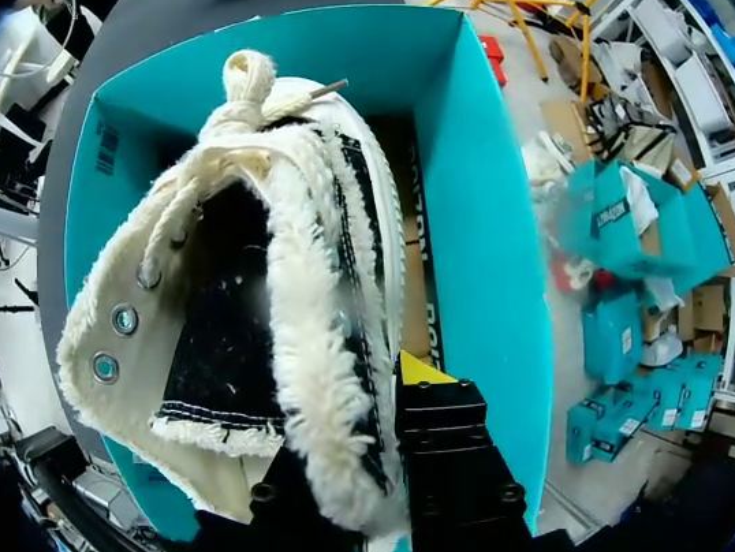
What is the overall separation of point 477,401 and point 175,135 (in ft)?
1.030

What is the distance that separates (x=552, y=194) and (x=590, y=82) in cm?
99.2

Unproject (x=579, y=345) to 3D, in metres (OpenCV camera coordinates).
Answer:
(0.944, 0.337, 1.017)

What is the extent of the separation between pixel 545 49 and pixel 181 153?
77.82 inches

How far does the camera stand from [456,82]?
0.531ft

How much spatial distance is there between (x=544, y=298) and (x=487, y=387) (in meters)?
0.090

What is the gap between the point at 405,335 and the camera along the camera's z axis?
0.272 meters

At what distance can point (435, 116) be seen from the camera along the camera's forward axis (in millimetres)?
205

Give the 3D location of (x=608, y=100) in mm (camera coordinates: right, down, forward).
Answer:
(1128, -811, 802)

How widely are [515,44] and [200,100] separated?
1.765m

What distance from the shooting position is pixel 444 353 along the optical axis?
0.240 m

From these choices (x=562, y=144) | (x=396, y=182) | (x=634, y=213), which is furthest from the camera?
(x=562, y=144)

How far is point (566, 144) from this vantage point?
3.336 feet

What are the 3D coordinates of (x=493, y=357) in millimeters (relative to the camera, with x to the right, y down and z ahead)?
(83, 56, 174)

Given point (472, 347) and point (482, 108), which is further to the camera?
point (472, 347)

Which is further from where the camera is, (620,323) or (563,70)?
(563,70)

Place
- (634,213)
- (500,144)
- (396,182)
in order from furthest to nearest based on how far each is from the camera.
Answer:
(634,213) > (396,182) > (500,144)

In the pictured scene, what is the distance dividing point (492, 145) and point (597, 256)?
0.938m

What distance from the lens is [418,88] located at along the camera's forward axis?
21.2 centimetres

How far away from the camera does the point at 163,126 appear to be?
0.191 meters

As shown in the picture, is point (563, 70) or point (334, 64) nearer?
point (334, 64)

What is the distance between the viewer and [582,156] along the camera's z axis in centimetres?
101.1

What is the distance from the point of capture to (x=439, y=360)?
249 mm
